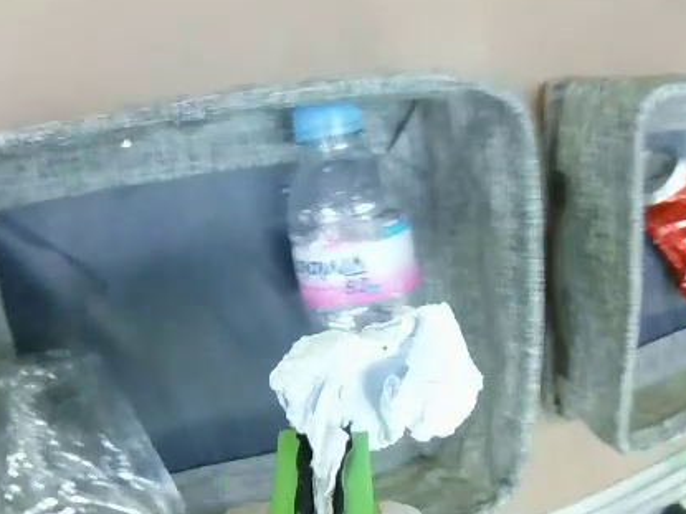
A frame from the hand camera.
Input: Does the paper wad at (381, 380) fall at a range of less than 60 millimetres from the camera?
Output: no
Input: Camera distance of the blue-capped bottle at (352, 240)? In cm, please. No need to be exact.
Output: approximately 27 centimetres
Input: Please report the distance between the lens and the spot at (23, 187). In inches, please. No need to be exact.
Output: approximately 10 inches
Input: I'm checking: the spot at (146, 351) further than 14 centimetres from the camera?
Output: yes
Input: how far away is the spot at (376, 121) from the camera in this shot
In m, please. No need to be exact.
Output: approximately 0.31 metres
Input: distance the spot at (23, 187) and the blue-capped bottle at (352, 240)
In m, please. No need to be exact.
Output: approximately 0.16 metres
